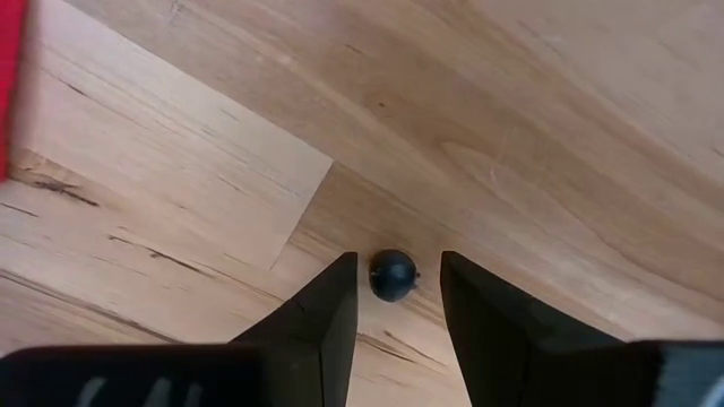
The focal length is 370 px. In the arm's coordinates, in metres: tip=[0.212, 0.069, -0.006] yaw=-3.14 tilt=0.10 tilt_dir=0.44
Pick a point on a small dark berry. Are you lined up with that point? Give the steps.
Small dark berry: pixel (394, 275)
Spot straight below the gripper: (404, 260)
Offset right in the image ≈ -0.003 m
Offset up in the image ≈ -0.004 m
Image right, in the arm's axes = (cos(yaw), sin(yaw)) = (cos(-3.14), sin(-3.14)) = (-1.000, -0.002)
Image up, in the arm's axes = (-sin(yaw), cos(yaw)) = (0.002, -1.000)
Move = offset right × image right + offset up × image up = -0.003 × (-1.000, -0.002) + (-0.004) × (0.002, -1.000) = (0.003, 0.004) m
New position = tip + move = (0.212, 0.069) + (0.003, 0.004) = (0.215, 0.073) m
Length of the move = √(0.003² + 0.004²) = 0.005 m
Lined up (within 0.02 m)? 0.005 < 0.02, so yes
